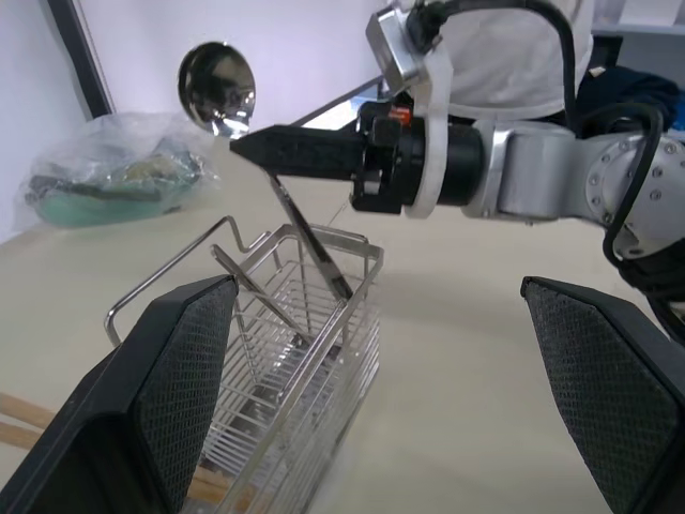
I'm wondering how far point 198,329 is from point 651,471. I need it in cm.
About 8 cm
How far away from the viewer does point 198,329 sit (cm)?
About 8 cm
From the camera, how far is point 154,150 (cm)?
About 63 cm
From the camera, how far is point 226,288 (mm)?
About 97 mm
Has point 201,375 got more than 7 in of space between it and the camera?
No
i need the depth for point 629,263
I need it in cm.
About 24 cm
